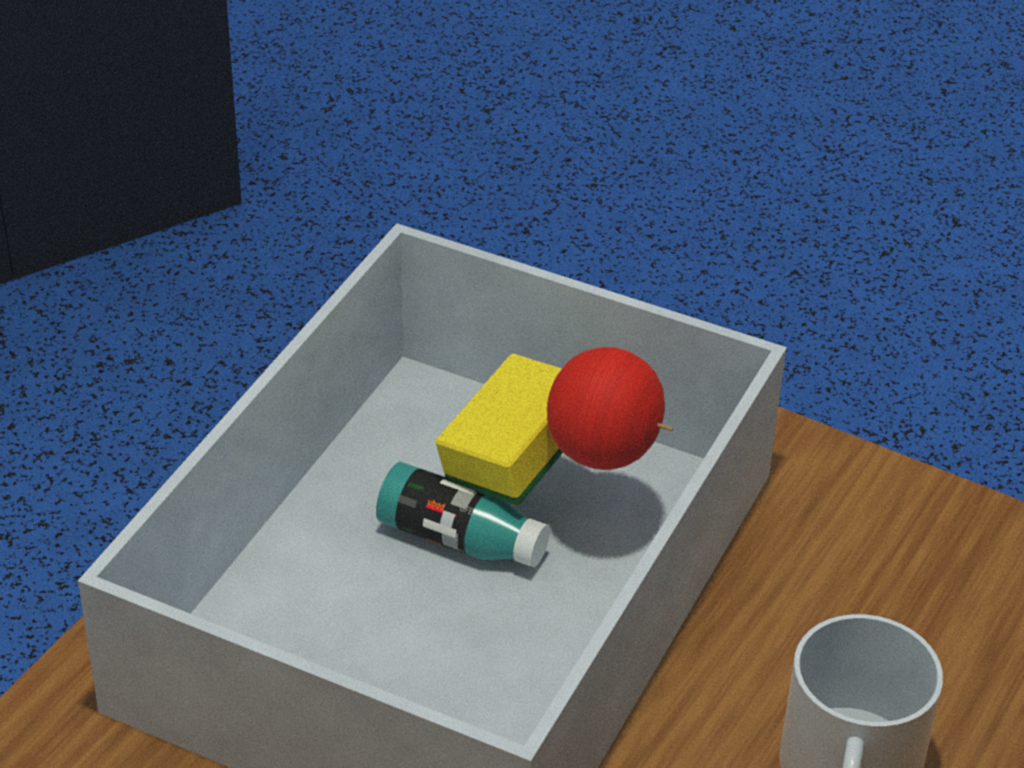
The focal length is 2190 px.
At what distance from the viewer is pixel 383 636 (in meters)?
1.437

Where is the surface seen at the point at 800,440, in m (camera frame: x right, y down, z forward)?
(0.210, 0.041, 1.594)

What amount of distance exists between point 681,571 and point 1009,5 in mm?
2347

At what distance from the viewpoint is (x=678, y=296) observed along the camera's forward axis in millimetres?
2944

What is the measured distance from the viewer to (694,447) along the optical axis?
157.0 centimetres

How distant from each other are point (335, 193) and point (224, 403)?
46.4 cm

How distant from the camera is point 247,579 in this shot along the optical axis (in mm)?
1473

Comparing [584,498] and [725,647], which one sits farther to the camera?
[584,498]

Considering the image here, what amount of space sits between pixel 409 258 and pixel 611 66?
6.031 feet

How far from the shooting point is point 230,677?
1296 mm

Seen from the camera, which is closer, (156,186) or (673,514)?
(673,514)

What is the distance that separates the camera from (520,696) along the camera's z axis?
4.594 feet

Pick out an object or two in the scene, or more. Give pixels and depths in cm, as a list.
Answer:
- bottle [458, 517]: 146.7 cm

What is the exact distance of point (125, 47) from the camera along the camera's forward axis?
2.816 meters

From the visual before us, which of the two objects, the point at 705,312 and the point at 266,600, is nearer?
the point at 266,600

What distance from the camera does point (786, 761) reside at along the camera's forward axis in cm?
135.0

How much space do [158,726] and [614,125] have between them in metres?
2.008

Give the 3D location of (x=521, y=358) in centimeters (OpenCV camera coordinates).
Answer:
(0.7, -1.8, 150.8)
